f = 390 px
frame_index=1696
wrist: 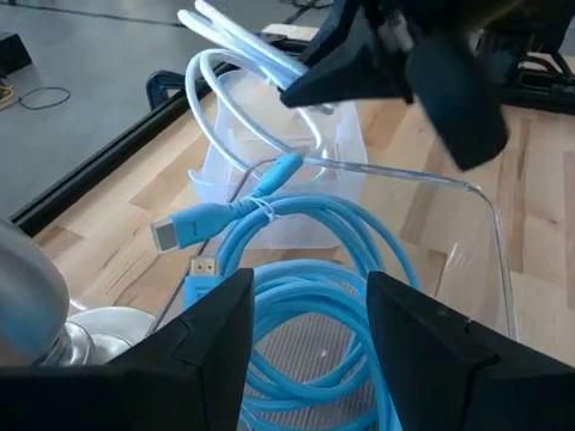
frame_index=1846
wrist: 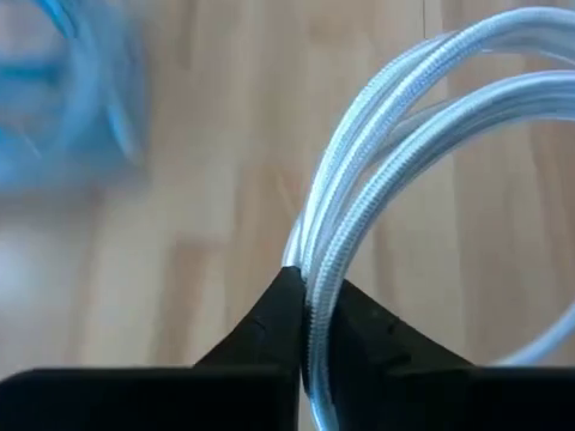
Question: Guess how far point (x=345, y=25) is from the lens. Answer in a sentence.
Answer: I'd estimate 262mm.

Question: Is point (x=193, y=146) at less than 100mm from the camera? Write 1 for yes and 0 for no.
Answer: 0

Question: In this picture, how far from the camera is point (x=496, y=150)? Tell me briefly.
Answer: Estimated at 227mm.

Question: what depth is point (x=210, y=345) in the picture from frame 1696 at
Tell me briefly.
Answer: 64mm from the camera.

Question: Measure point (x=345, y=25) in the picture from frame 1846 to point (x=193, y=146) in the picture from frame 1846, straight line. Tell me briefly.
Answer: 130mm

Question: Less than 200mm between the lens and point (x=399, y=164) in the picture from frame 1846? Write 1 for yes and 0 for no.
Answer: 1

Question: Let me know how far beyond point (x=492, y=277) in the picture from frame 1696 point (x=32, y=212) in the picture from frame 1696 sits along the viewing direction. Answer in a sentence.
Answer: My estimate is 53mm.

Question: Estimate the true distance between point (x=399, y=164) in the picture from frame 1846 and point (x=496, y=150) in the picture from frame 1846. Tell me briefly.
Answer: ~177mm

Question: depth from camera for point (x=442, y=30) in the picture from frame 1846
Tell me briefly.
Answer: Somewhere near 250mm.

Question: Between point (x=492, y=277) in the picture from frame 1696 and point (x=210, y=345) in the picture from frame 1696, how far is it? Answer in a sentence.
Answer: My estimate is 310mm.

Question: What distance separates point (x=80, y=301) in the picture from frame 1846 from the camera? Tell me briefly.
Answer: Looks like 237mm.

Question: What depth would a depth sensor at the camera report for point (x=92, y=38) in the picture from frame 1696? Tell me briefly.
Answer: Estimated at 3252mm.

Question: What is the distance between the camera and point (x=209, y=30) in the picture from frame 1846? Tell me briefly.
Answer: About 276mm from the camera.

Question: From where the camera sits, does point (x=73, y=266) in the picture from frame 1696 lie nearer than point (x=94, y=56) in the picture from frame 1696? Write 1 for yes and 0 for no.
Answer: 1

